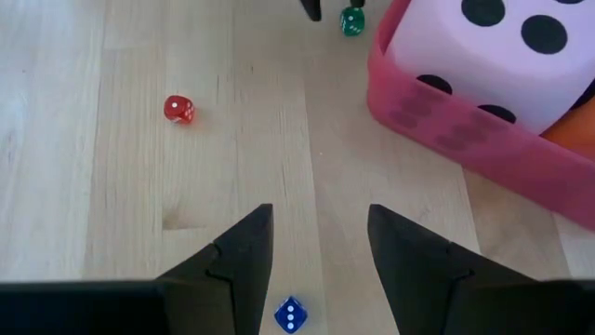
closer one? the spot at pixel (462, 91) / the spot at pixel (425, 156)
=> Closer: the spot at pixel (462, 91)
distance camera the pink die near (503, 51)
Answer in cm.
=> Its depth is about 12.2 cm.
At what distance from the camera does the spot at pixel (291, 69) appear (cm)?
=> Depth: 20.9 cm.
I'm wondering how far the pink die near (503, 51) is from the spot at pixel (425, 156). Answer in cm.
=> Just about 8.1 cm.
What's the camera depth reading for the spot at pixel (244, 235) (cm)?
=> Roughly 7.9 cm from the viewpoint.
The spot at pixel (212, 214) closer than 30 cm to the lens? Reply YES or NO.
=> YES.
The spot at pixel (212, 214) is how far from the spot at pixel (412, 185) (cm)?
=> ~12.5 cm
